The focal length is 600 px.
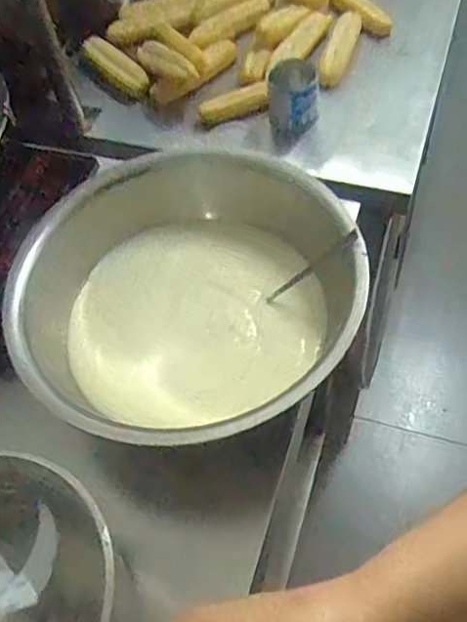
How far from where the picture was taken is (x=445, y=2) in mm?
992

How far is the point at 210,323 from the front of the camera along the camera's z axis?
0.596 meters

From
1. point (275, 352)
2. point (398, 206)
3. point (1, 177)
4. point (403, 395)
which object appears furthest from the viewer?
point (403, 395)

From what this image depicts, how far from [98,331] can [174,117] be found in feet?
1.169

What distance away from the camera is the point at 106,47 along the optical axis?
85.9 cm

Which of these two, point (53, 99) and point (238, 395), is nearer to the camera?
point (238, 395)

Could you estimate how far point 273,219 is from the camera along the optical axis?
628mm

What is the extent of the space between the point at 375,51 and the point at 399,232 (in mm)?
271

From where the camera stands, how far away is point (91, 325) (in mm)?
592

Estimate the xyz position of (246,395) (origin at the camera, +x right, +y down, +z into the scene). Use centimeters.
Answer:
(1.3, 7.9, 56.1)

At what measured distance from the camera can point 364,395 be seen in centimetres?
106.9

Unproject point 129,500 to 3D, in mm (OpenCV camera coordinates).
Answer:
(-106, 194, 624)

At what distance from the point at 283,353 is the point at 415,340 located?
18.44 inches

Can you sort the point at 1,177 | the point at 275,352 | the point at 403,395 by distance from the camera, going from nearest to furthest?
the point at 275,352 → the point at 1,177 → the point at 403,395

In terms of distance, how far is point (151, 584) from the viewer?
59.5 centimetres

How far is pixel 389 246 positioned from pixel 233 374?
36.5 cm

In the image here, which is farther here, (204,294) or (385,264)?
(385,264)

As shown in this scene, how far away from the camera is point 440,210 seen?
77.7 cm

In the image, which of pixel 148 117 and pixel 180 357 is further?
pixel 148 117

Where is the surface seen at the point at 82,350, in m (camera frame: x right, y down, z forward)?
(-0.144, 0.037, 0.582)

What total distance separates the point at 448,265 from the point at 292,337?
1.284 ft

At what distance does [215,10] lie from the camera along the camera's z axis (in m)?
0.909

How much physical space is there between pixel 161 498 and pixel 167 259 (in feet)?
0.827
